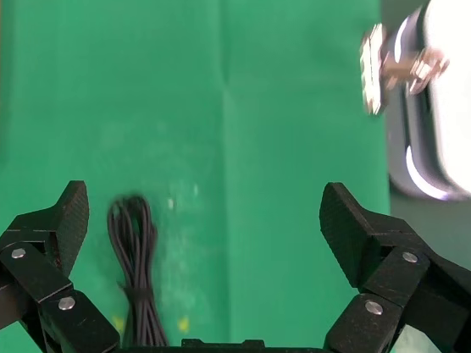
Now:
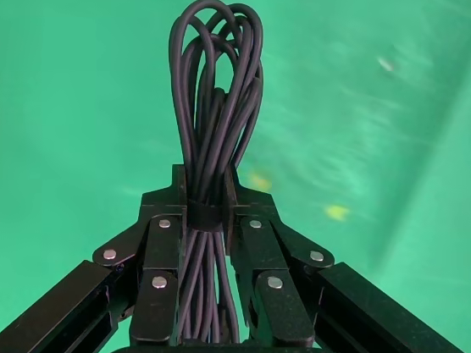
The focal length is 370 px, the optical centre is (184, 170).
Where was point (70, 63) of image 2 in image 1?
out of view
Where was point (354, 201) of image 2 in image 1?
[189, 312]
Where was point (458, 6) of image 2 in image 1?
[201, 147]
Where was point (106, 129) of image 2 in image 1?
out of view
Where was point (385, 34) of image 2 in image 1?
[161, 182]
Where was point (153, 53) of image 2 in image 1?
hidden
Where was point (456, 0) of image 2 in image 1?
[197, 144]
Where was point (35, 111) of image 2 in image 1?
out of view
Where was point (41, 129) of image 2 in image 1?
out of view
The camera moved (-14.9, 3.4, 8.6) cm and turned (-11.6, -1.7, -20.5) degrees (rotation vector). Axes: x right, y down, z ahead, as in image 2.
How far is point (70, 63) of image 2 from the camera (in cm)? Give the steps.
Match in image 1: out of view, so can't triangulate
Depth by eye ≈ 30.1 cm
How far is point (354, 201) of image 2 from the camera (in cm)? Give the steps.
Match in image 1: (189, 312)
Lens distortion: small
Corrected for the turn = (189, 312) rotated by (11.6, 1.7, 20.5) degrees = (165, 228)
Shift in x = 165 - 354 = -189 px
Pixels from centre = 165 - 184 = -19 px
Depth = (focal length · move right - pixels from centre · move ahead) / shift = (370 · (-14.9) - (-19) · 8.6) / (-189) = (-5513 - (-163.4)) / (-189) = -5349.6 / (-189) = 28.3 cm
